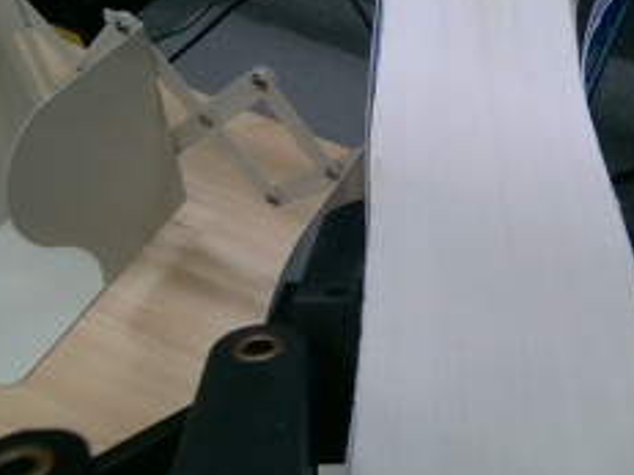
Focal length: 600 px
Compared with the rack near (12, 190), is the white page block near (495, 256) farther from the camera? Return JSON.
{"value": false}

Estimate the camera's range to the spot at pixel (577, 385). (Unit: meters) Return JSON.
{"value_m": 0.066}

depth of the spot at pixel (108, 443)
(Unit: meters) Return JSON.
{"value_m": 0.341}

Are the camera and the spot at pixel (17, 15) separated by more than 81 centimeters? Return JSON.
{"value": false}

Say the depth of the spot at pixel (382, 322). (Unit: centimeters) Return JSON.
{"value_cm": 7.3}

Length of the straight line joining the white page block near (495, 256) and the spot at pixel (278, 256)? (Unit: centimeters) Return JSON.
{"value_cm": 32.9}

